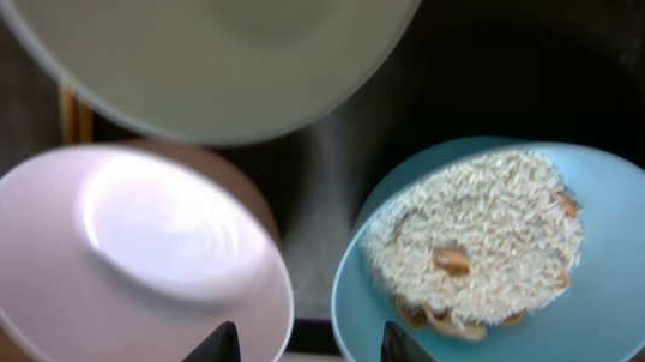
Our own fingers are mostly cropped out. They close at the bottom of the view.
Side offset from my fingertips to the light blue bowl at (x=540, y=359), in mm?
right: 98 mm
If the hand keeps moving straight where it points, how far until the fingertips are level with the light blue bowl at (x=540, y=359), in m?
about 0.051 m
